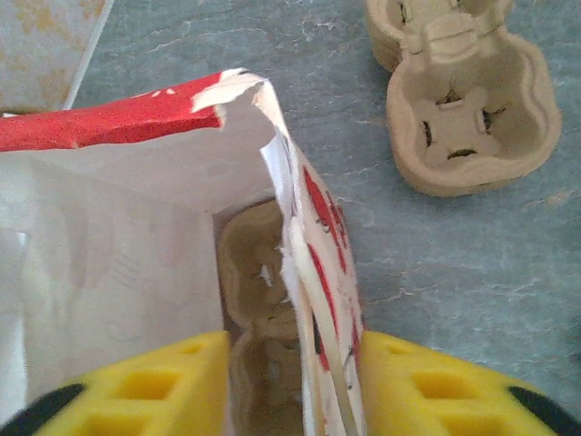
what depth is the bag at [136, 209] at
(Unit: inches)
8.6 inches

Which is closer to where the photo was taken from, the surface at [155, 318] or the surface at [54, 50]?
the surface at [155, 318]

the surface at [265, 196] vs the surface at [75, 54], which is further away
the surface at [75, 54]

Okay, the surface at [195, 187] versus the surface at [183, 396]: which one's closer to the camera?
the surface at [183, 396]

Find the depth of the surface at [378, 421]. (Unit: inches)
2.9 inches

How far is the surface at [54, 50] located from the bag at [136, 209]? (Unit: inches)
16.5 inches

